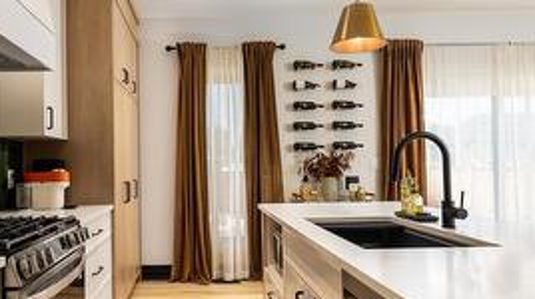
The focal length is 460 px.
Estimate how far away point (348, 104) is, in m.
4.824
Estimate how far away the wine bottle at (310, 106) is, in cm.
481.4
